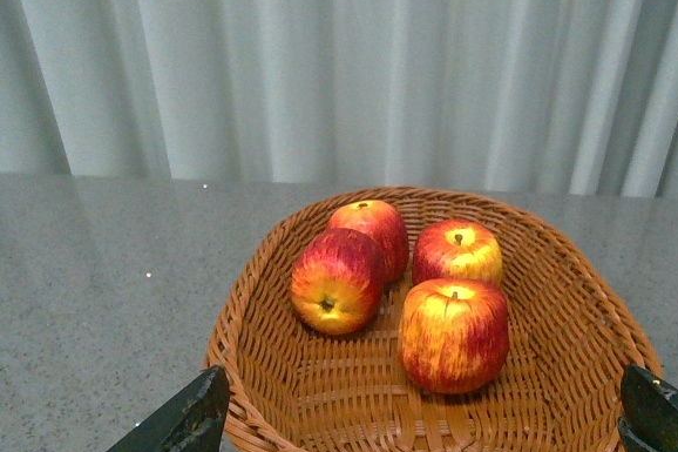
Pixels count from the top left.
> Which direction, left or right, aligns the end effector with the red apple at x=340, y=268? Format: JSON
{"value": "left"}
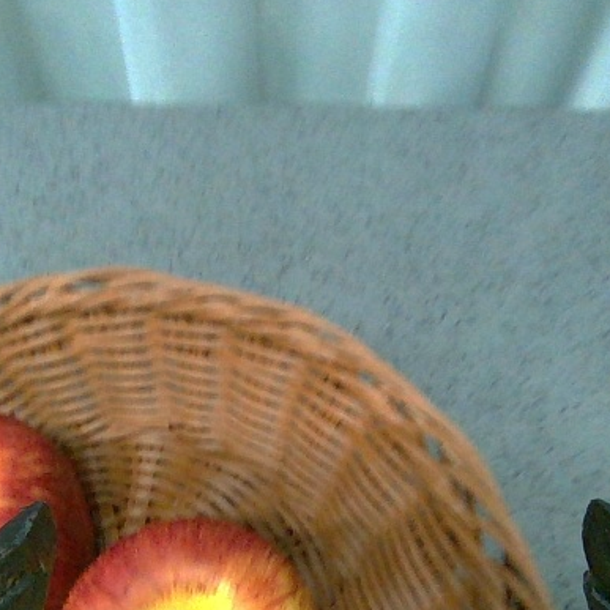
> Which direction, left or right, aligns the end effector with the apple basket at x=197, y=397? Format: JSON
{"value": "left"}
